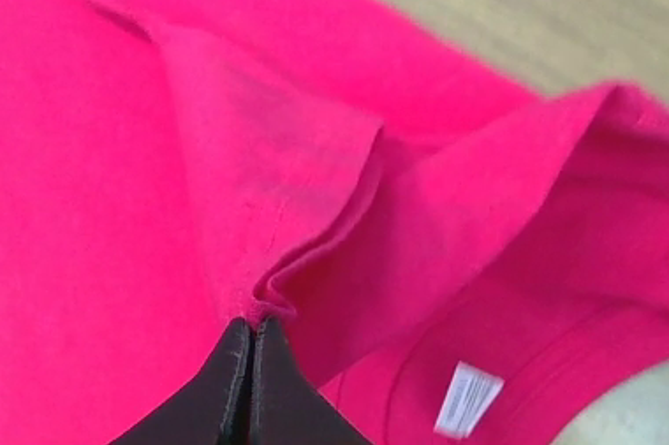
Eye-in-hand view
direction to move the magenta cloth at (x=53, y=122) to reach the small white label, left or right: right
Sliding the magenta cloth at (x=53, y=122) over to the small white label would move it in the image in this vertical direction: down.
